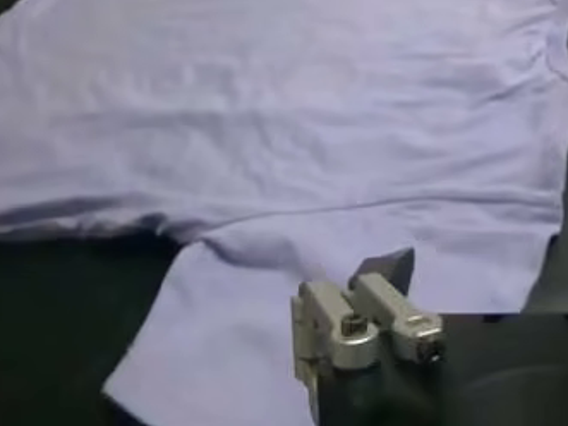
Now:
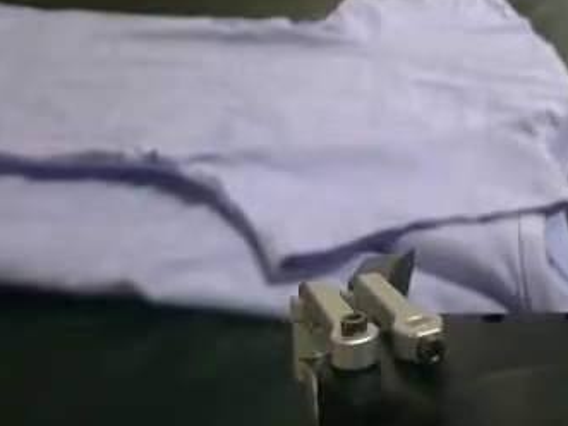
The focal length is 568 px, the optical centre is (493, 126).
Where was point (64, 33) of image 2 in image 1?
[104, 13]
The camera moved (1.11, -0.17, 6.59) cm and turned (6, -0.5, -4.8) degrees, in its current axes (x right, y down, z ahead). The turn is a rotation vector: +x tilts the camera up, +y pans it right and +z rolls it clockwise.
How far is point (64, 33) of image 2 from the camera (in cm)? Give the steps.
In image 1: (104, 13)
Lens distortion: too large to triangulate
Depth ≈ 48.7 cm
